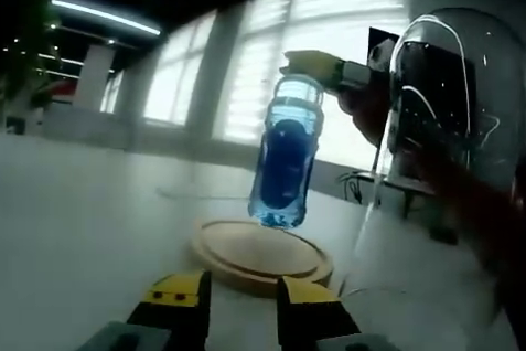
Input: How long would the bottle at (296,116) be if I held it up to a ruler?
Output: 175 millimeters
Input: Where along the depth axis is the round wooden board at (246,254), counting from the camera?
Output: 230 millimeters
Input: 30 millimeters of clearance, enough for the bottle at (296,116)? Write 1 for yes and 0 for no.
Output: 0
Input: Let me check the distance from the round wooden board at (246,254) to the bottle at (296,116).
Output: 155 millimeters
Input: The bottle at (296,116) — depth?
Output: 246 millimeters
